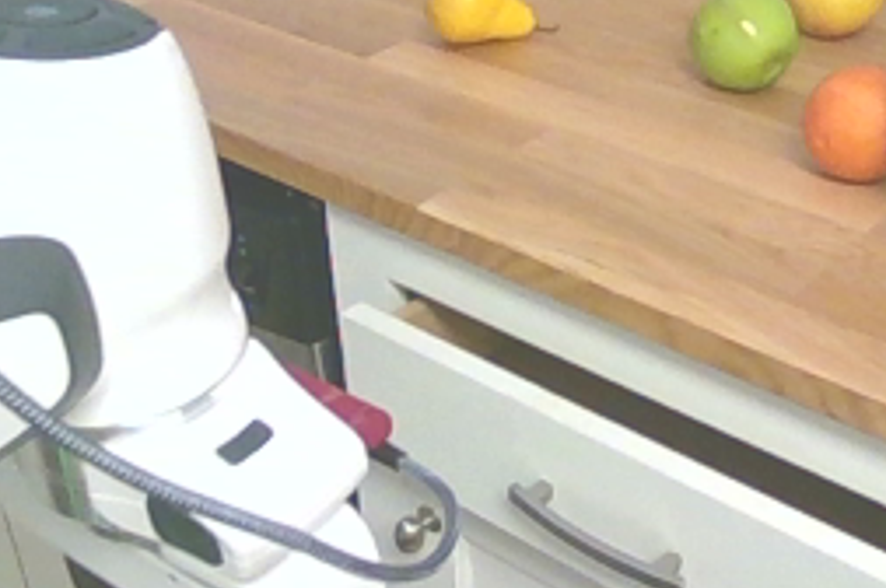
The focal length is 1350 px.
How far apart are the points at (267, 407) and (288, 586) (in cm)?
6.3
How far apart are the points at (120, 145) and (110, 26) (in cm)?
3.6
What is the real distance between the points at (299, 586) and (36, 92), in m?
0.187
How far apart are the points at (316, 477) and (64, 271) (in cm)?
11.7
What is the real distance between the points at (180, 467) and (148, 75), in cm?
13.3
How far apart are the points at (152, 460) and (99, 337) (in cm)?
5.7
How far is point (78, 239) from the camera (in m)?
0.404
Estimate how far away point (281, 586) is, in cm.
45.7
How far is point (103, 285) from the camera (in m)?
0.416
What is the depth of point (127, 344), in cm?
43.4
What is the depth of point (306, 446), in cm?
46.9
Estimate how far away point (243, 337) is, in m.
0.481
